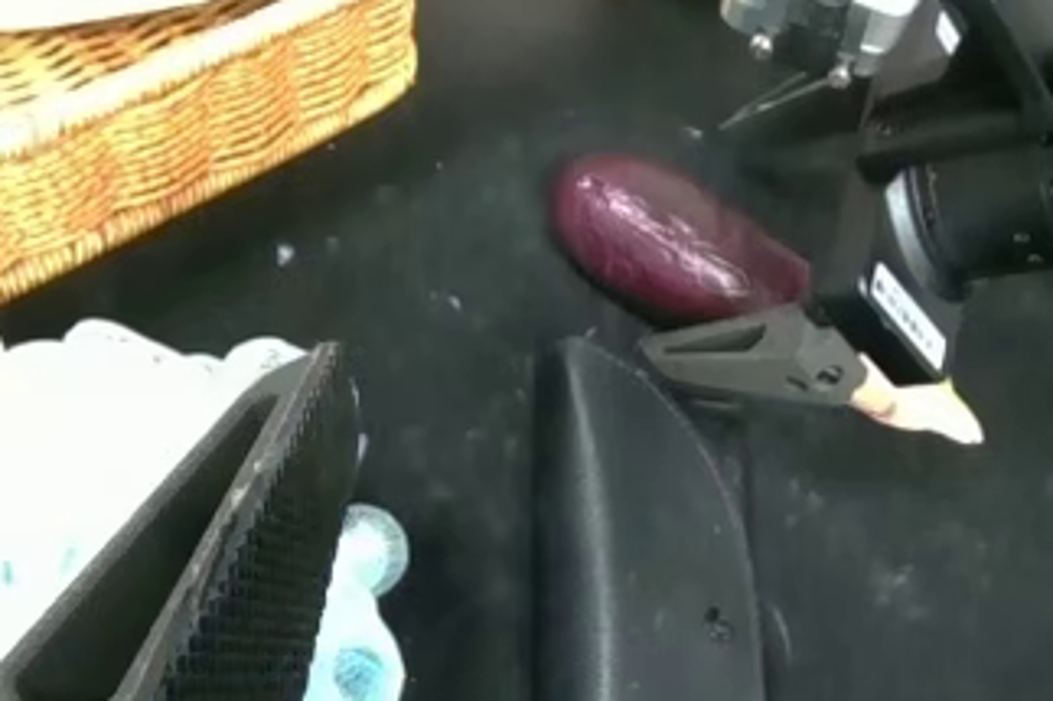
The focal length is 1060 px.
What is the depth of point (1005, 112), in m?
0.260
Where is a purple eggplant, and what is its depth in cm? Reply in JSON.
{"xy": [660, 242], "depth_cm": 34.7}
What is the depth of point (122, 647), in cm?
8.3
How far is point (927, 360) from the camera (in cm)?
29.8
